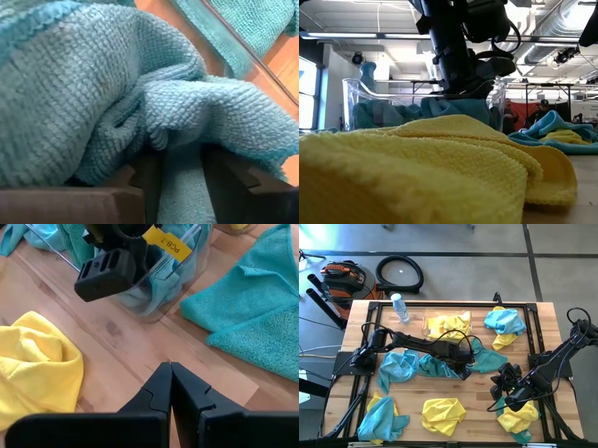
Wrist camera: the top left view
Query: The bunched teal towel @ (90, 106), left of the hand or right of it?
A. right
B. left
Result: B
